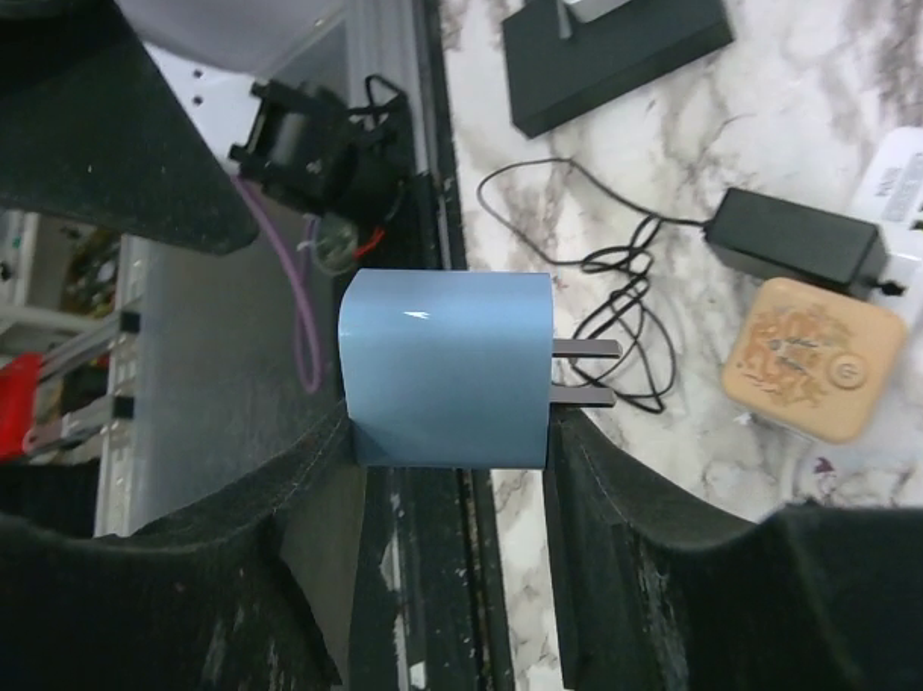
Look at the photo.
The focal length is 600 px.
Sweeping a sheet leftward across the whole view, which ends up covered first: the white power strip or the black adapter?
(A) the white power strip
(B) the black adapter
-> A
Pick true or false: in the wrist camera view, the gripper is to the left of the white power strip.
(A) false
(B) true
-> B
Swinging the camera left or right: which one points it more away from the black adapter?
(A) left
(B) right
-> A
